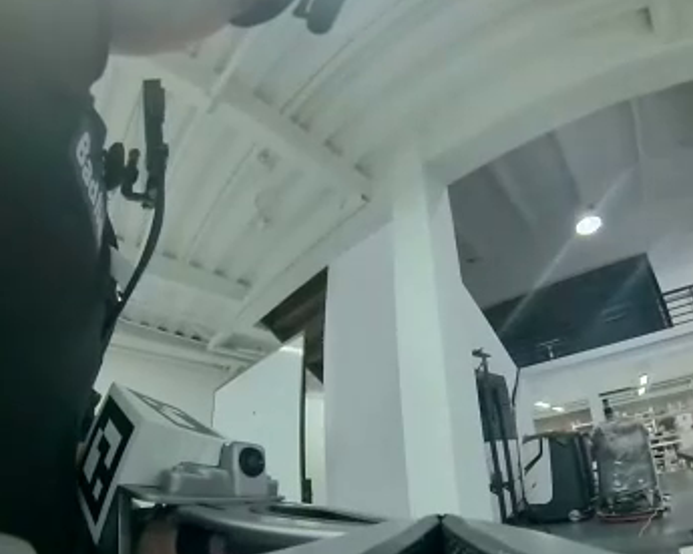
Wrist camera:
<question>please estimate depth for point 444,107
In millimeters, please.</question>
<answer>1589 mm</answer>
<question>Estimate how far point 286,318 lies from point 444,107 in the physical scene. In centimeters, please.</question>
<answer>240.8 cm</answer>
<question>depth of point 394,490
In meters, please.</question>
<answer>1.247 m</answer>
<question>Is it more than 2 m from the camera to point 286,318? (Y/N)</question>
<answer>Y</answer>
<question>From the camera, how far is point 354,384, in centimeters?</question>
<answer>171.4 cm</answer>
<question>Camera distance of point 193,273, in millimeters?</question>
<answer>2739 mm</answer>
